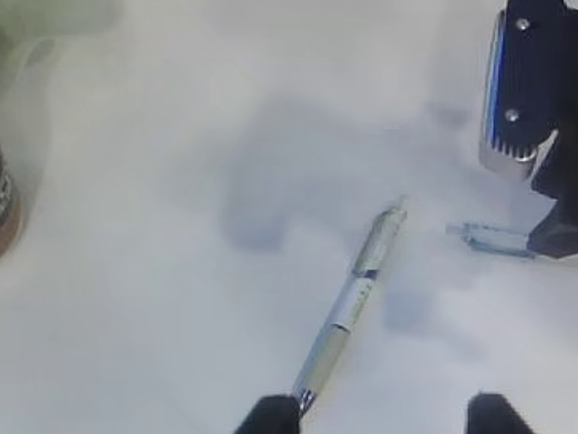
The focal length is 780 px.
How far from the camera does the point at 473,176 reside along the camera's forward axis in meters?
0.489

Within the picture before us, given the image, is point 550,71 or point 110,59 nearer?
point 550,71

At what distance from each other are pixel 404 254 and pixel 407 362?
0.065 meters

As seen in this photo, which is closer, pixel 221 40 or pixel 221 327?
pixel 221 327

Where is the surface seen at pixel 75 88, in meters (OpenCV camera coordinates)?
(-0.120, -0.073, 0.468)

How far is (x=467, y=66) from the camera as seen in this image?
0.521 metres

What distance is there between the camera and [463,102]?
1.671 feet

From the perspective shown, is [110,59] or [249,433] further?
[110,59]

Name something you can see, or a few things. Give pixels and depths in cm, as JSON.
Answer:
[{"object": "green pen", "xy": [347, 315], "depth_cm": 43.0}]

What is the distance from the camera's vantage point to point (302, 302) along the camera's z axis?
0.440 metres

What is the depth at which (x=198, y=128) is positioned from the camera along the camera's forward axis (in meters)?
0.471

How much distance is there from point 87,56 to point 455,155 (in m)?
0.229

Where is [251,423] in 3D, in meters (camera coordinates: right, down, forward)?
(-0.005, 0.028, 0.107)

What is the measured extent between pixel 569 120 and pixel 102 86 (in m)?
0.271

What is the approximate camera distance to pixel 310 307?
439mm

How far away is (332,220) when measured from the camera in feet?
1.515

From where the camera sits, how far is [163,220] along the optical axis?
446 millimetres

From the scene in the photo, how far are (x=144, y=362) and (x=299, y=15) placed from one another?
0.796 ft
